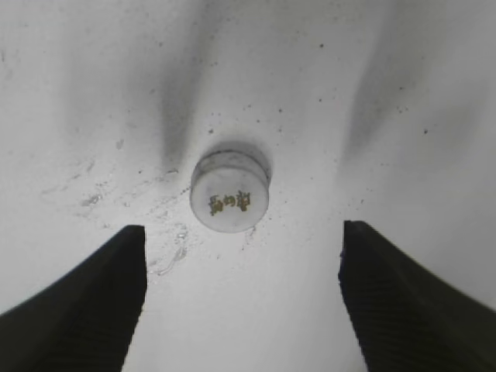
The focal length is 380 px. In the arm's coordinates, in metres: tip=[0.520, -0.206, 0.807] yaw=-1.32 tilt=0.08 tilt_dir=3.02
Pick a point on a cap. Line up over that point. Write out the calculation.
Cap: pixel (230, 200)
Going straight down, the gripper lands at: (246, 217)
Offset right in the picture ≈ -0.006 m
Offset up in the picture ≈ 0.007 m
Picture right, in the arm's axes = (cos(yaw), sin(yaw)) = (cos(-1.32), sin(-1.32)) = (0.248, -0.969)
Picture up, in the arm's axes = (-sin(yaw), cos(yaw)) = (0.969, 0.248)
Move = offset right × picture right + offset up × picture up = -0.006 × (0.248, -0.969) + 0.007 × (0.969, 0.248) = (0.005, 0.008) m
New position = tip + move = (0.520, -0.206) + (0.005, 0.008) = (0.525, -0.198) m
Distance to move = √(0.005² + 0.008²) = 0.009 m
Lined up before the move (within 0.02 m)? 0.009 < 0.02, so yes
